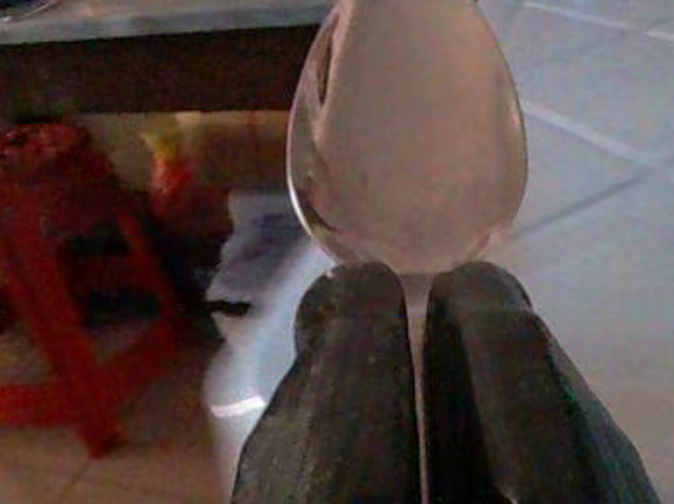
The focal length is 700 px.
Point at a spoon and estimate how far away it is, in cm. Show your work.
Location: (408, 125)
Opposite edges: (287, 142), (503, 234)
Size in the image = √((503 − 287)² + (234 − 142)²) = 235 px
True size ≈ 4.4 cm
Distance from the camera = focal length × true size ÷ size in the image = 700 × 4.4 ÷ 235 = 13.1 cm
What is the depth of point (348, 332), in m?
0.077
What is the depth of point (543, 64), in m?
0.318
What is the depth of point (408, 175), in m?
0.127
